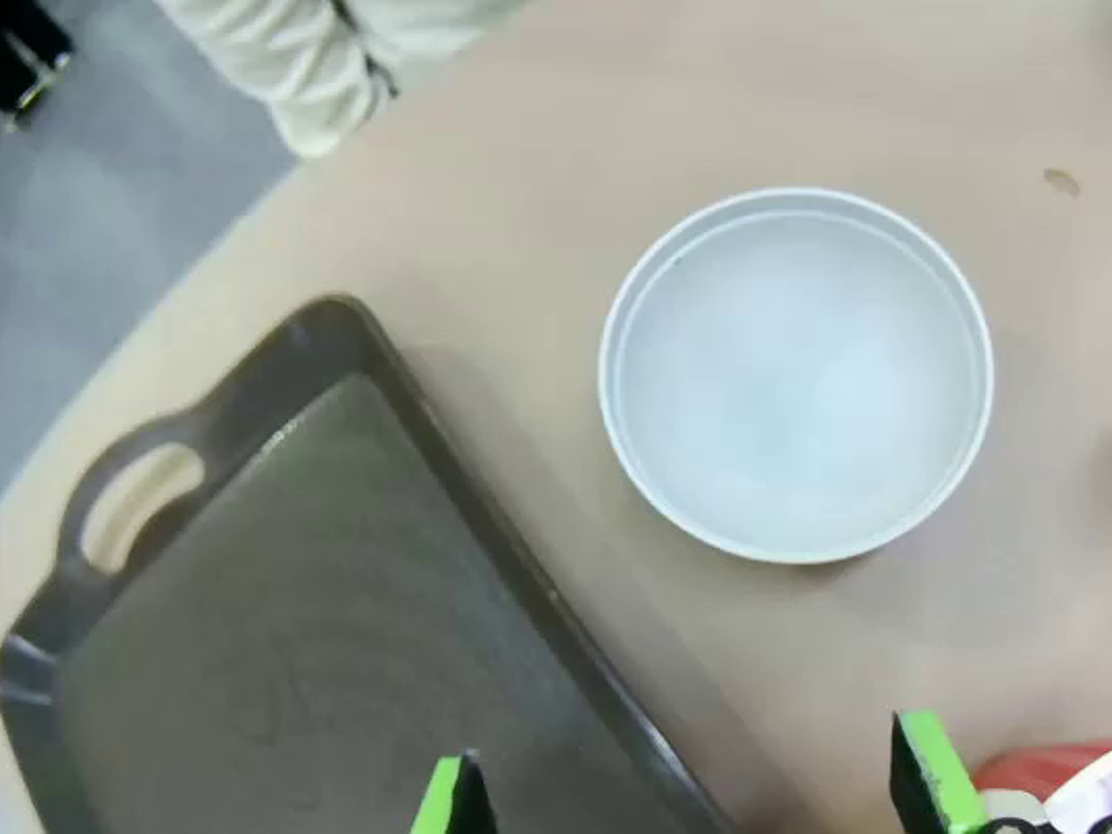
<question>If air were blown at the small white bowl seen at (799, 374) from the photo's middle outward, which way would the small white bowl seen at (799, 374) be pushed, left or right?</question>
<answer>right</answer>
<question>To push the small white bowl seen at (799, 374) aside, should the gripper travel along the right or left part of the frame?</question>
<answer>right</answer>
